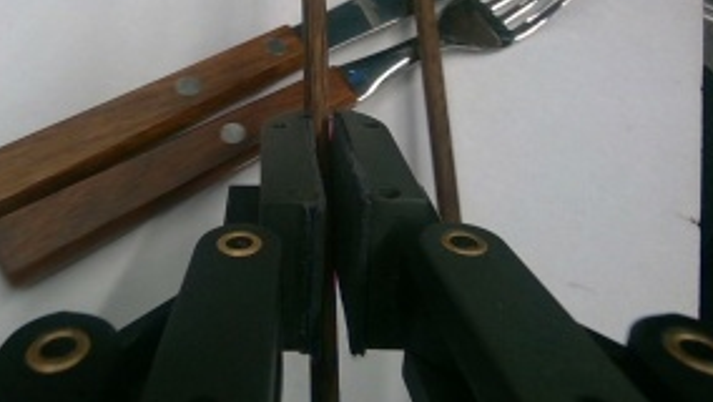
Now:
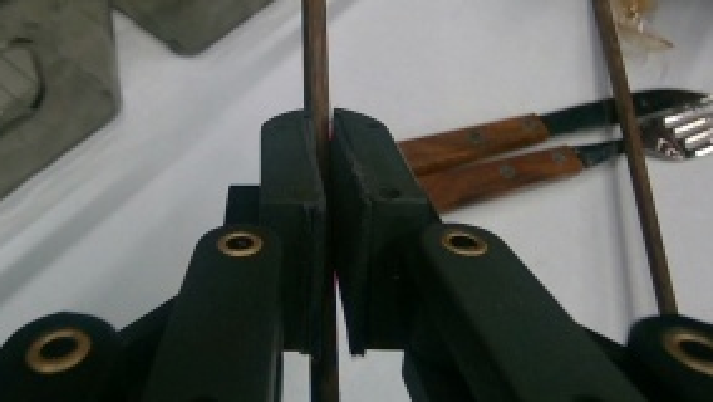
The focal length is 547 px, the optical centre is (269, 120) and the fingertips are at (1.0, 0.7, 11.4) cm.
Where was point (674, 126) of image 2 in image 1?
[489, 2]
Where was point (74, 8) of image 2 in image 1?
out of view
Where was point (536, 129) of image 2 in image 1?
[287, 51]
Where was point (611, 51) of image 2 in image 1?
out of view
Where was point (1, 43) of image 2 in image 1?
out of view
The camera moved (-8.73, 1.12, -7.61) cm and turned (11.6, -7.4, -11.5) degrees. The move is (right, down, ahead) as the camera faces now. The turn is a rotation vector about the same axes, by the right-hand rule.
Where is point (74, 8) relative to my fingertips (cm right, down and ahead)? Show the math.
In image 1: out of view, so can't triangulate
Estimated depth: about 16.6 cm
Right of the camera = (x - centre x) * depth / focal length = (74 - 269) * 16.6 / 547 = -5.9 cm
Down from the camera = (y - centre y) * depth / focal length = (8 - 120) * 16.6 / 547 = -3.4 cm
From the fingertips = (right, down, depth) - fingertips = (-5.9, -3.4, 16.6) - (1.0, 0.7, 11.4) = (-6.9, -4.1, 5.2) cm
Between the fingers? no
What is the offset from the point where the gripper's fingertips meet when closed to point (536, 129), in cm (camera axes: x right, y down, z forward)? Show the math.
In image 1: (287, 51)
Lens distortion: small
Corrected for the turn = (287, 51) rotated by (-11.6, 7.4, 11.5) degrees = (360, 174)
Disparity in x = 360 - 536 = -176 px
Pixels from centre = 360 - 269 = 91 px
Depth = (focal length * move right - pixels from centre * move ahead) / disparity = (547 * (-8.73) - 91 * (-7.61)) / (-176) = (-4775.31 - (-692.51)) / (-176) = -4082.8 / (-176) = 23.2 cm
Right of the camera = (x - centre x) * depth / focal length = (536 - 269) * 23.2 / 547 = 11.3 cm
Down from the camera = (y - centre y) * depth / focal length = (129 - 120) * 23.2 / 547 = 0.4 cm
From the fingertips = (right, down, depth) - fingertips = (11.3, 0.4, 23.2) - (1.0, 0.7, 11.4) = (10.3, -0.3, 11.8) cm
Between the fingers? no
